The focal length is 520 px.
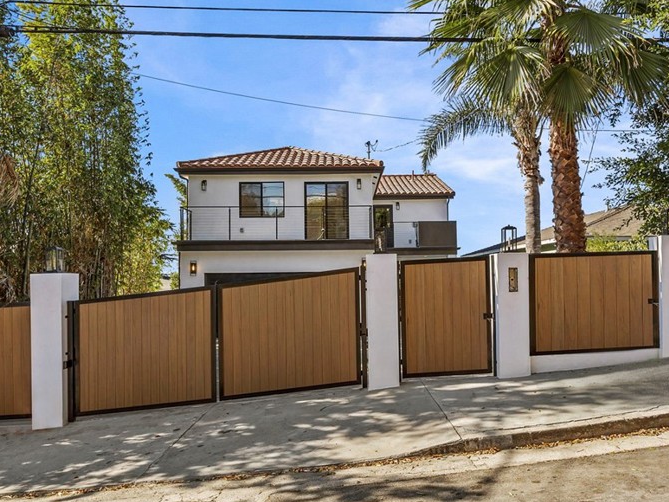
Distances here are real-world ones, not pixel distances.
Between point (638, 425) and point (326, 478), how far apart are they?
3.02 meters

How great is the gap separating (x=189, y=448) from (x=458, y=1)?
7.64 metres

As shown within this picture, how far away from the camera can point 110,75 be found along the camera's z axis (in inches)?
461

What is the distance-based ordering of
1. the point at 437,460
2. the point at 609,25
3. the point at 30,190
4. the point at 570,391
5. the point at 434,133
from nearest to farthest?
1. the point at 437,460
2. the point at 570,391
3. the point at 609,25
4. the point at 30,190
5. the point at 434,133

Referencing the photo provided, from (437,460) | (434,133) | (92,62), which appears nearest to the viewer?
(437,460)

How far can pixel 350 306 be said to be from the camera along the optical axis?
7.12 meters

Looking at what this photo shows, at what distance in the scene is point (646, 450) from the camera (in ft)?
14.9

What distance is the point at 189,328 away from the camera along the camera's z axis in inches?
280

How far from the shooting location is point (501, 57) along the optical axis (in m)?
7.99

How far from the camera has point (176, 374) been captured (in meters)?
7.07

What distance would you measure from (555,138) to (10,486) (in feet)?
28.3

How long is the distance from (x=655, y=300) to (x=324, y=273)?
454cm

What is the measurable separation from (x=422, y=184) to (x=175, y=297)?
1706cm

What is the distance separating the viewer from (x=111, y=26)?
36.9 feet

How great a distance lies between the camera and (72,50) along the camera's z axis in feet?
33.5

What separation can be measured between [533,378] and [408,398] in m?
1.78

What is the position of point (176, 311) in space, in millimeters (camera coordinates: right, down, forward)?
(-2161, 828, 7087)

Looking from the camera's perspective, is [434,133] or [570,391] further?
[434,133]

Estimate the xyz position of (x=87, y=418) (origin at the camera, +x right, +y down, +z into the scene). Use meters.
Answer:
(-3.29, 2.23, 6.86)

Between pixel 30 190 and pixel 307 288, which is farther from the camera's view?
pixel 30 190

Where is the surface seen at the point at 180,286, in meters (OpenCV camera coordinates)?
(-5.08, 1.17, 17.09)

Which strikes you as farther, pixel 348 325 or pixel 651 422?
pixel 348 325

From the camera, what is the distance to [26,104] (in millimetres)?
9274
